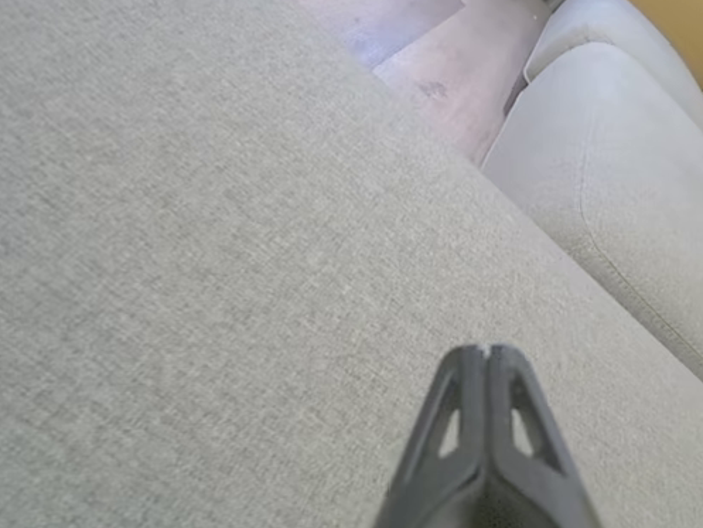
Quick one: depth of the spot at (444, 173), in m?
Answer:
0.367 meters
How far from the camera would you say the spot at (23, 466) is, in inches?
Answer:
5.8 inches
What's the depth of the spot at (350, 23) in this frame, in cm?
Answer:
150.1 centimeters
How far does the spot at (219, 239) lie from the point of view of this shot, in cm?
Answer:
21.8 centimeters
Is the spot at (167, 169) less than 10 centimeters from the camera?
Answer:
no
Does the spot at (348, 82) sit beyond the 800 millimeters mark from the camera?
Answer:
no
